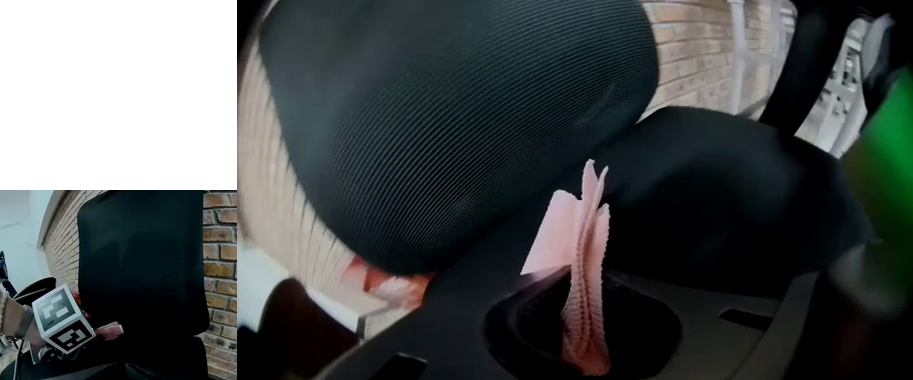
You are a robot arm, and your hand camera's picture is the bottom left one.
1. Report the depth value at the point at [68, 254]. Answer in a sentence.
The point at [68, 254] has a depth from the camera of 115.4 centimeters.
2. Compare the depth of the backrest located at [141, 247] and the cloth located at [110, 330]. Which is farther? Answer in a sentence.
Measured from the camera, the farther of the backrest located at [141, 247] and the cloth located at [110, 330] is the backrest.
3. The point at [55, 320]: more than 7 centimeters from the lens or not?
yes
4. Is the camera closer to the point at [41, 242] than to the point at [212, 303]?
no
